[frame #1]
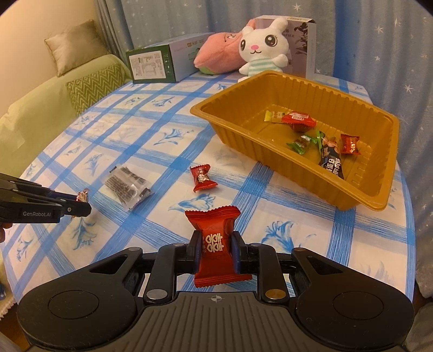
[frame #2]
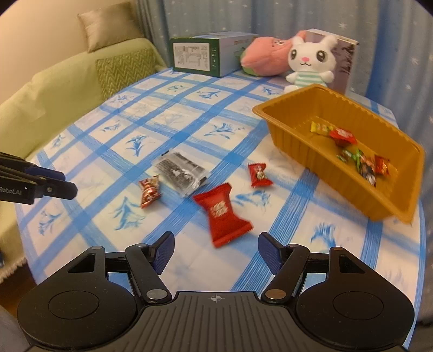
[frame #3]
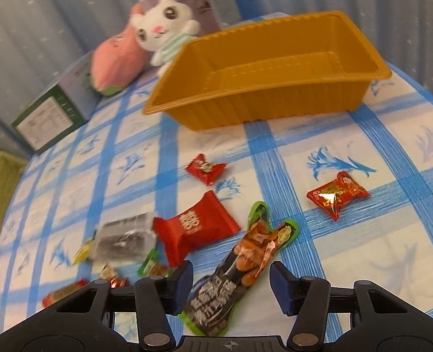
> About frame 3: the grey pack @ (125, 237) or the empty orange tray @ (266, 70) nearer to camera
The grey pack is closer to the camera.
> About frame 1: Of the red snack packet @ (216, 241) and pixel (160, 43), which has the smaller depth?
The red snack packet @ (216, 241) is closer.
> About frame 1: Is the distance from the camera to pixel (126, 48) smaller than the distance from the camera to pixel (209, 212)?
Nope.
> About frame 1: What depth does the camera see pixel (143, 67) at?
It's roughly 21.4 in from the lens.
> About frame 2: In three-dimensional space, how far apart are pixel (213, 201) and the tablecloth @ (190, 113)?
Around 10.2 in.
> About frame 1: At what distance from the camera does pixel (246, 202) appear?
Maybe 9.5 in.
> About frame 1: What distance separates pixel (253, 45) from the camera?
Pixel (253, 45) sits about 14.2 in away.
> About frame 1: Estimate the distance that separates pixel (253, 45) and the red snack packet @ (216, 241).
Estimated: 16.6 in.
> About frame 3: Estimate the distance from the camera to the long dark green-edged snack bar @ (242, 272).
Somewhere near 6.6 in.
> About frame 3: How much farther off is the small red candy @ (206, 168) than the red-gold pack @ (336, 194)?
It's 2.9 in deeper.
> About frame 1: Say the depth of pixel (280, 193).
Roughly 9.6 in.
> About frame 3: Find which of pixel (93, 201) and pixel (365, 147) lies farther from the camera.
Pixel (93, 201) is further away.
